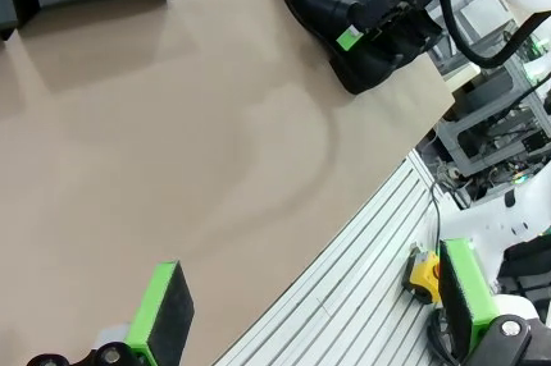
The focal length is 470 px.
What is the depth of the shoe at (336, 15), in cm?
78.3
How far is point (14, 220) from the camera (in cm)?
34.2
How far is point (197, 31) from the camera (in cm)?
59.6
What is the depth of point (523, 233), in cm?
87.8
